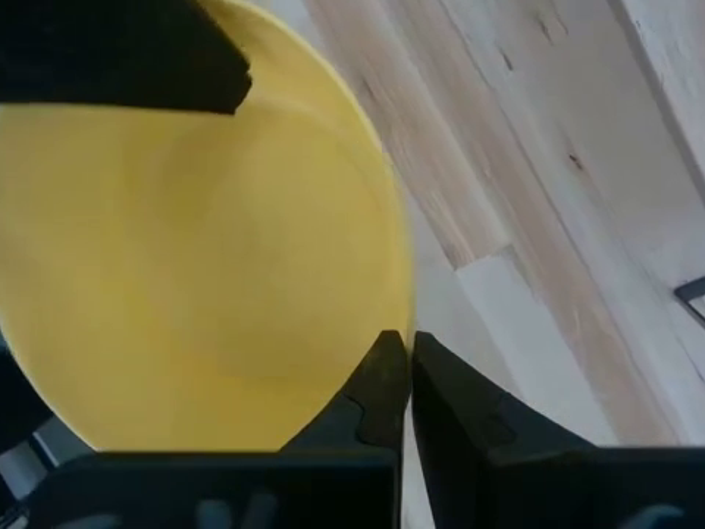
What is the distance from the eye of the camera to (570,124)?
0.298 m

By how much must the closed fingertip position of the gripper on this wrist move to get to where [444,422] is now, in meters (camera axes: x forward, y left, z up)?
(-0.035, -0.002, -0.005)

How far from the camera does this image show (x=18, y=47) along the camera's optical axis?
0.085m

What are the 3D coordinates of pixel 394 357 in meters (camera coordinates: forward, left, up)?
(0.089, -0.008, -0.017)

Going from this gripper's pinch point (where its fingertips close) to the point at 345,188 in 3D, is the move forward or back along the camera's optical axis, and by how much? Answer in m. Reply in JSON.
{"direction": "forward", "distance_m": 0.035}

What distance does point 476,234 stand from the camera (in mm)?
332

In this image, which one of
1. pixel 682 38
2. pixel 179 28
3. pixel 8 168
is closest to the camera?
pixel 179 28

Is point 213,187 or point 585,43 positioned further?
point 585,43

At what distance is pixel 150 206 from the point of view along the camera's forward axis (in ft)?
0.505

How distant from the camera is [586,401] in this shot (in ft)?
1.126

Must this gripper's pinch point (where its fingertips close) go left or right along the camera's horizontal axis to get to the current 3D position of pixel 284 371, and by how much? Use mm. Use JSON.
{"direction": "left", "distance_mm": 35}

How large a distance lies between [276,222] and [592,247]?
245mm

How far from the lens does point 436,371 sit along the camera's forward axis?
0.083m

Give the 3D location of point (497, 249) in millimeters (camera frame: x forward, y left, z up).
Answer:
(331, -101, 11)

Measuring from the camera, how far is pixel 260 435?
0.145m

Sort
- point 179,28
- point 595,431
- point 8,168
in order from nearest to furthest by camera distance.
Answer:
point 179,28 < point 8,168 < point 595,431

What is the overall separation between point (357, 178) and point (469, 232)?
208 millimetres

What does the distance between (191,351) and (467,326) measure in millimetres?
237

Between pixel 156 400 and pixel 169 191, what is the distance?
6.6cm

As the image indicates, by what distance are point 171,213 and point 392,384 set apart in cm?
10.8

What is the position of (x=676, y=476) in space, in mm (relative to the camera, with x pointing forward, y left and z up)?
(35, -25, -16)

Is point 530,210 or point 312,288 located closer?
point 312,288

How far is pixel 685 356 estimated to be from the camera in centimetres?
31.7

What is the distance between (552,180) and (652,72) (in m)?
0.155

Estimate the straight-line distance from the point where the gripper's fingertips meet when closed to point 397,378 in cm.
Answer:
2.9

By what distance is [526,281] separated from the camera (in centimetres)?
33.2

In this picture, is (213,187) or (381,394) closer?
(381,394)
